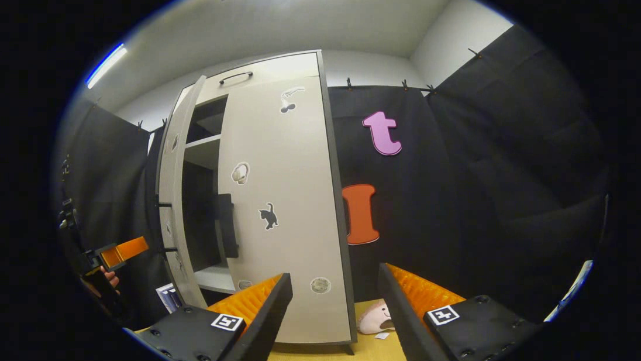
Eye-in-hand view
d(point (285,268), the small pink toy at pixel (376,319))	0.547 meters
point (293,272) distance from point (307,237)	0.093 meters
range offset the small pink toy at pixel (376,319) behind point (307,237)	0.173 meters
